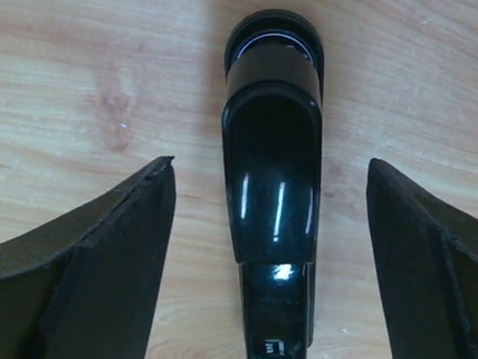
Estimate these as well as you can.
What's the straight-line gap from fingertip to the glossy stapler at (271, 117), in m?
0.029 m
